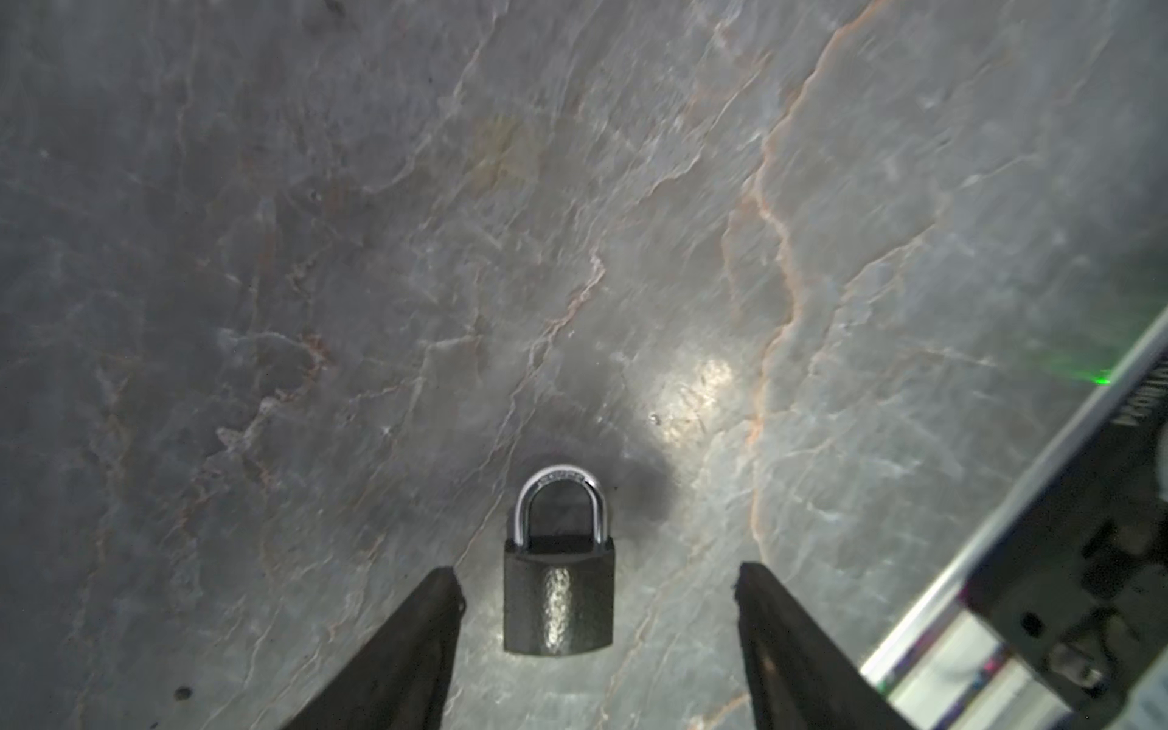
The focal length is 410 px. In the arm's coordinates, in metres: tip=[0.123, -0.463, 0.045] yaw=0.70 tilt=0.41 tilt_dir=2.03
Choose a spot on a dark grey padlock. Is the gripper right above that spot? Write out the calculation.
Dark grey padlock: at (557, 569)
Going straight down, the gripper lands at: (580, 549)
Offset right in the picture ≈ -0.006 m
Offset up in the picture ≈ -0.004 m
Picture right, in the arm's axes = (cos(yaw), sin(yaw)) = (cos(0.70), sin(0.70)) = (0.765, 0.644)
Picture up, in the arm's axes = (-sin(yaw), cos(yaw)) = (-0.644, 0.765)
Move = offset right × picture right + offset up × picture up = -0.006 × (0.765, 0.644) + (-0.004) × (-0.644, 0.765) = (-0.002, -0.007) m
Target = tip + move = (0.123, -0.463) + (-0.002, -0.007) = (0.121, -0.470) m
Length of the move = √((-0.002)² + (-0.007)²) = 0.007 m
Lined up (within 0.02 m)? 0.007 < 0.02, so yes
